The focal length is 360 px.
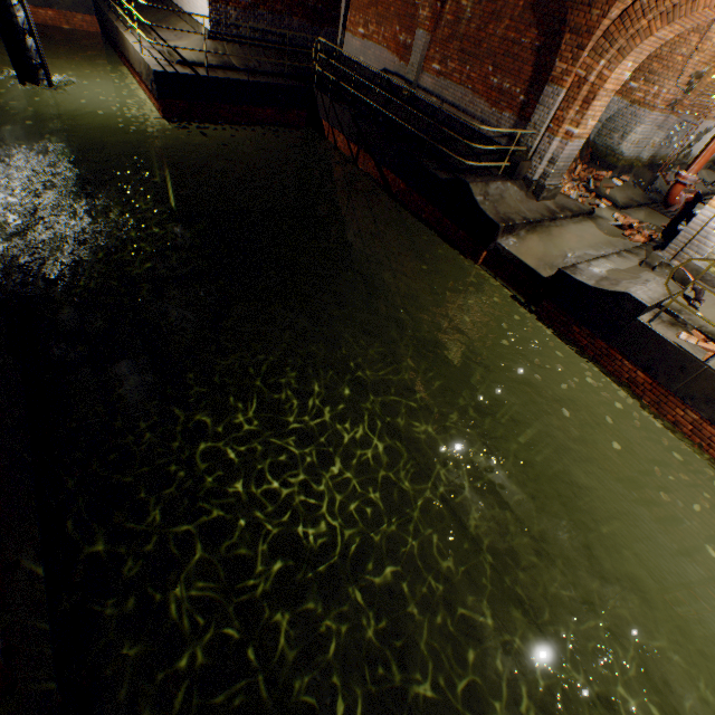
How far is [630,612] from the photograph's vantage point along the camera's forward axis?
7531 mm

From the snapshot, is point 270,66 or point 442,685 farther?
point 270,66

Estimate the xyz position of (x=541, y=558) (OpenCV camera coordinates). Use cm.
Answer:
(420, 458, 817)

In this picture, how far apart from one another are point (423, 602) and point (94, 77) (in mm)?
24226

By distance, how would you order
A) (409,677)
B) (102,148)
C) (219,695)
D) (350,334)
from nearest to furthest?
(219,695)
(409,677)
(350,334)
(102,148)

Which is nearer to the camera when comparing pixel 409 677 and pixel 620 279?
pixel 409 677

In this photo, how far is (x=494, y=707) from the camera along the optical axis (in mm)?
6578

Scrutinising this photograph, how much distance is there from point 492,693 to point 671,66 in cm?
1641

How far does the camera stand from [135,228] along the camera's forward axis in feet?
42.9

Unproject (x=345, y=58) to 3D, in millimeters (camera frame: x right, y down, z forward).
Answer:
(-453, -11540, 13805)

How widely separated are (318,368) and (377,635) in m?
6.58

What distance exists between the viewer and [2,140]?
13797 millimetres

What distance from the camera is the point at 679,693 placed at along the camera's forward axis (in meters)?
6.84

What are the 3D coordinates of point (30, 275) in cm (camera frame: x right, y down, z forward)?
(-908, -228, 993)

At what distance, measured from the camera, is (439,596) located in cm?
760

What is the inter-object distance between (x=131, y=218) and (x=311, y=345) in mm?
8732

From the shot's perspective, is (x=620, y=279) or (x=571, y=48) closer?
(x=620, y=279)

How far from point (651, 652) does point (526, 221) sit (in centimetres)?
949

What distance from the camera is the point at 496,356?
9.51 metres

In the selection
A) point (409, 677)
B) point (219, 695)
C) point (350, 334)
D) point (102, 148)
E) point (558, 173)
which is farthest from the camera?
point (102, 148)

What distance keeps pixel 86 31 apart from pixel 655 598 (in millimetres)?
27247

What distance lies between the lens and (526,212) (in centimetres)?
892

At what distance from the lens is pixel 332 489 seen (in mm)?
8625
